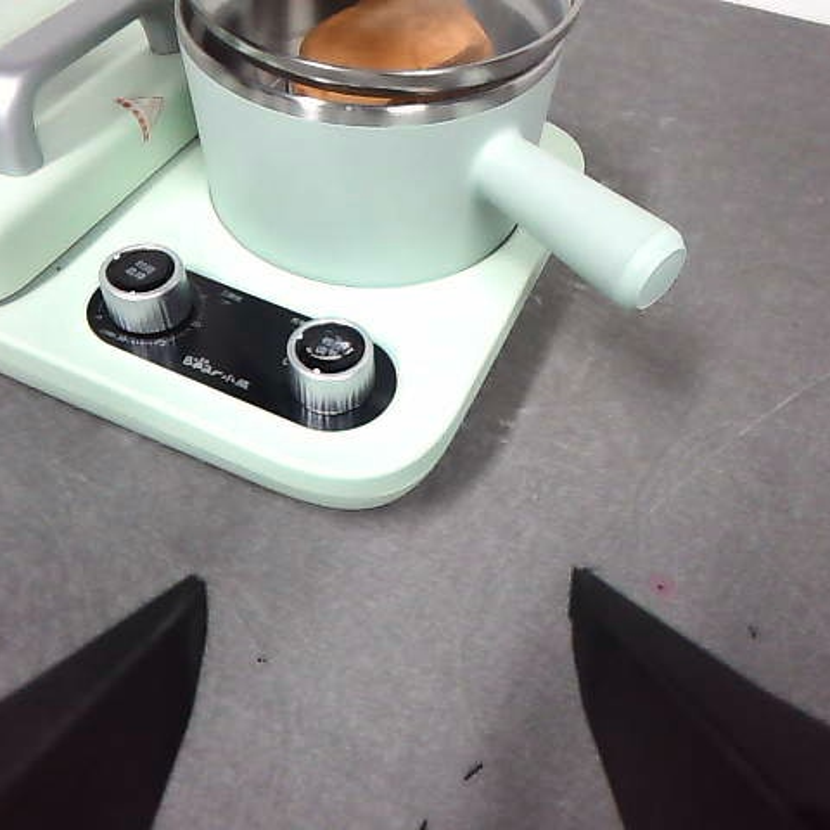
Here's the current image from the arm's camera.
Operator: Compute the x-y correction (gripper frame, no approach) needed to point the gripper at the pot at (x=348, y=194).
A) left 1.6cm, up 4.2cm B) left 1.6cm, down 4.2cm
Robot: A
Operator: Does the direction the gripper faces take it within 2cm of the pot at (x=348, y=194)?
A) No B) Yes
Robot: A
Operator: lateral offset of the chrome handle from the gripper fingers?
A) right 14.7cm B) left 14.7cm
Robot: B
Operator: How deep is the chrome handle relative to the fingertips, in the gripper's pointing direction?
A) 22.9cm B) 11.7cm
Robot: A
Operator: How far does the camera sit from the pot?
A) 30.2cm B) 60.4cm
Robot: A
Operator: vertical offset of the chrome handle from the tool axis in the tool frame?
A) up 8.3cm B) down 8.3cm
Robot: A
